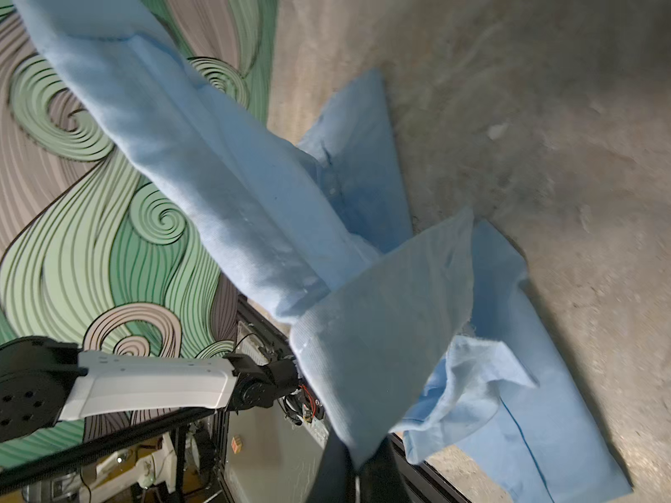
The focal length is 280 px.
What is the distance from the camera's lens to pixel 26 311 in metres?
0.562

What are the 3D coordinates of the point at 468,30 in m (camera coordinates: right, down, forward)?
(0.160, -0.248, 0.324)

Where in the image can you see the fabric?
(378, 340)

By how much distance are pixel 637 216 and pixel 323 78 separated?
19.76 inches

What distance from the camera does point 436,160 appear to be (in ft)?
1.163

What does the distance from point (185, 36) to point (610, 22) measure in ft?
2.338

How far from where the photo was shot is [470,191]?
321 millimetres

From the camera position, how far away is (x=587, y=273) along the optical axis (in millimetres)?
241

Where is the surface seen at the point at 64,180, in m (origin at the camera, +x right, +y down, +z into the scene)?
(-0.488, -0.121, 0.550)

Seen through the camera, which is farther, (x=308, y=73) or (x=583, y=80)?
(x=308, y=73)

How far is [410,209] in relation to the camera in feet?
1.252

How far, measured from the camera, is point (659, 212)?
208mm

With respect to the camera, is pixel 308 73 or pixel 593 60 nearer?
pixel 593 60

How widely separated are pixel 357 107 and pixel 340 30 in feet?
0.539

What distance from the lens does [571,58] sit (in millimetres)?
250

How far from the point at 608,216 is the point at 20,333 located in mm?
894

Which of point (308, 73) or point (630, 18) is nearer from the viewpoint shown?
point (630, 18)

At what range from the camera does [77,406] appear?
340 mm
